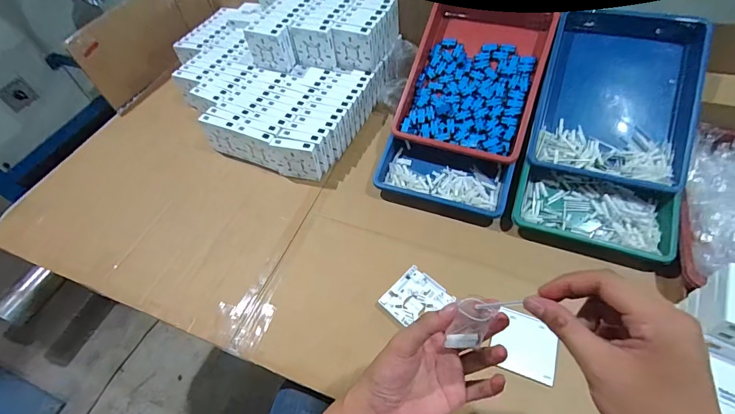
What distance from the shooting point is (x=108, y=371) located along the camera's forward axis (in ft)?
4.119

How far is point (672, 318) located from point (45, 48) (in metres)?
1.724

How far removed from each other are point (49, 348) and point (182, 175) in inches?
41.66

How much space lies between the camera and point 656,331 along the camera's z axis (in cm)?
23.1

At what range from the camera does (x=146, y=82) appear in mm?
1015

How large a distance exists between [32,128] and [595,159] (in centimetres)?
169.3

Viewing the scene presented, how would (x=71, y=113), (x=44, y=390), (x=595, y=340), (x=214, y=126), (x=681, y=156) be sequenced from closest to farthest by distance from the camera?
(x=595, y=340)
(x=681, y=156)
(x=214, y=126)
(x=44, y=390)
(x=71, y=113)

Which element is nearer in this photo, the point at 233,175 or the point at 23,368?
the point at 233,175

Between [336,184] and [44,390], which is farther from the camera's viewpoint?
[44,390]

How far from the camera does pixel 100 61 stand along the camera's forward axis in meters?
0.868

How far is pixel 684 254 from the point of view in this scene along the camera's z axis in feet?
1.780

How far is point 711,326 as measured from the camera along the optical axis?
1.421ft

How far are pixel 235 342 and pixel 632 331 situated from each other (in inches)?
19.75

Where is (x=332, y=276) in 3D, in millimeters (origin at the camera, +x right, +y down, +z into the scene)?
(-58, 116, 618)

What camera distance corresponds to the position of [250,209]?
719 mm

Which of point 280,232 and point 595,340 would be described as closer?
point 595,340

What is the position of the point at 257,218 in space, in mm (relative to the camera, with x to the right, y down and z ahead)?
(-210, 21, 701)

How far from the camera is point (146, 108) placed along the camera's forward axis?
0.916 meters

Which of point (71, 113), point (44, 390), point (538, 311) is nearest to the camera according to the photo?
point (538, 311)

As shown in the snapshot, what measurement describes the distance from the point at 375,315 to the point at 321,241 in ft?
0.567

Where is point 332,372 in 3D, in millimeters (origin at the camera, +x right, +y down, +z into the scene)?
(-49, 230, 511)

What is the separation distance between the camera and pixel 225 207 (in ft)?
2.386

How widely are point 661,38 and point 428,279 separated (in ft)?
1.950
